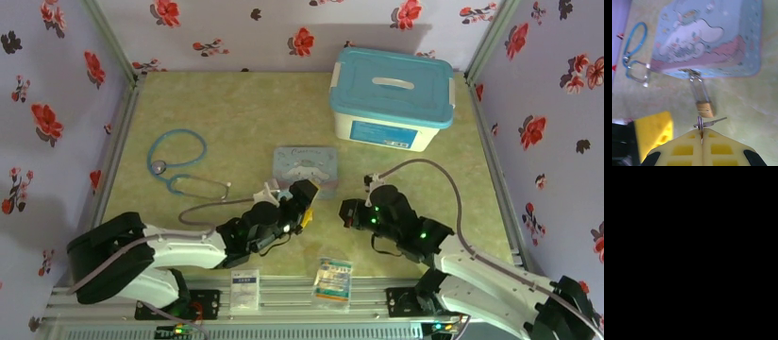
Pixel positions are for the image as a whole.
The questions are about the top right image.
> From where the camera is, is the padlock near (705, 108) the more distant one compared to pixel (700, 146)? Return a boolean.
True
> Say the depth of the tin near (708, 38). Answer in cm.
It's 16.2 cm away.
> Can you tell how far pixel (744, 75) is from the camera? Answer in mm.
Around 191 mm.
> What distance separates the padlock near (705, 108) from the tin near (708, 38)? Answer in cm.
10.7 cm
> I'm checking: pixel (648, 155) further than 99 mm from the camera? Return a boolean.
False
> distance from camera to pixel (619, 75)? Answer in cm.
Estimated at 58.4 cm.
